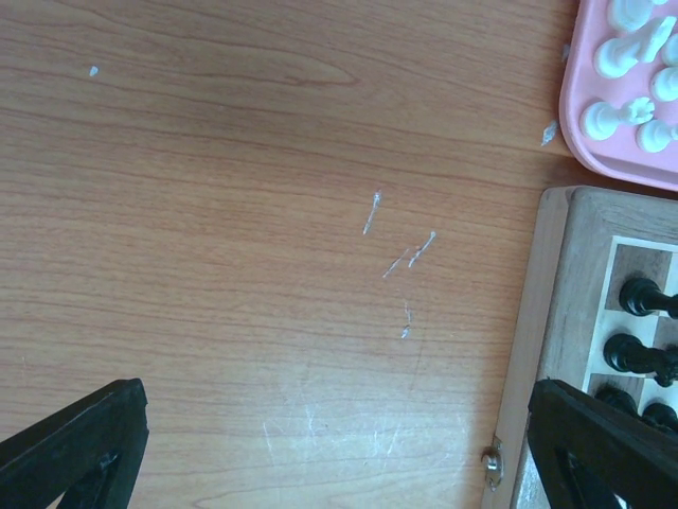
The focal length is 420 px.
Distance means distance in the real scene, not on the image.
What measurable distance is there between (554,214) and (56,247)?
0.220 meters

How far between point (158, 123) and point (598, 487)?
185 mm

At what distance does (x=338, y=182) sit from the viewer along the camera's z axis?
18.7 centimetres

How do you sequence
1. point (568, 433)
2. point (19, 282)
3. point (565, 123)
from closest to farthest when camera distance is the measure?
1. point (568, 433)
2. point (19, 282)
3. point (565, 123)

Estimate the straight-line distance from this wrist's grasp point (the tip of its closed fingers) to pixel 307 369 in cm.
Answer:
10.2

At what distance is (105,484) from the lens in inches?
3.17

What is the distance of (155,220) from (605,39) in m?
0.223

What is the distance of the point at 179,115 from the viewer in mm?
173

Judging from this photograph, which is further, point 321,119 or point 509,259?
point 509,259

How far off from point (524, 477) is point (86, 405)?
0.194 meters

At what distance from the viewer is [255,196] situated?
18.2cm

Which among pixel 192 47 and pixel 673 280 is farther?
pixel 673 280

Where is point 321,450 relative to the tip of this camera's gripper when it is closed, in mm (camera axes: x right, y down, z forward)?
(-7, 59, 105)

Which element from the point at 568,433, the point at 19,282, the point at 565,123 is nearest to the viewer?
the point at 568,433

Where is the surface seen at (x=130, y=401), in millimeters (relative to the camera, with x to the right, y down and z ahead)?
(-44, 31, 88)

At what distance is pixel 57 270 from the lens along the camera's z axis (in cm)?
17.2

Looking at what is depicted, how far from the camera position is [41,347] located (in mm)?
174

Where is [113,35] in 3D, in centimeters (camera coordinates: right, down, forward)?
(-8.9, -8.9, 16.6)

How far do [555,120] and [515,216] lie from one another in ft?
0.167

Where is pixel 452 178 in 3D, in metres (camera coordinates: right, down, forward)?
(0.056, -0.037, 0.196)

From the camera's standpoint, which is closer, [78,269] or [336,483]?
[78,269]

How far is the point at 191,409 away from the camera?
0.615 feet

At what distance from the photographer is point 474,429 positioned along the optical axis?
213 millimetres

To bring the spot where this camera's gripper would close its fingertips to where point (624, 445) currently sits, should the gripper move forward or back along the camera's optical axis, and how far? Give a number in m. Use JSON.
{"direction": "back", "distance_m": 0.030}

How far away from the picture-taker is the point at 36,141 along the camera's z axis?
165 mm

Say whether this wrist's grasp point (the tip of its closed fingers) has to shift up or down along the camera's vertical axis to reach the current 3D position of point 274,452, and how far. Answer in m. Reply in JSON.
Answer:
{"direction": "down", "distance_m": 0.059}

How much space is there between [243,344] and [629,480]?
15.2 cm
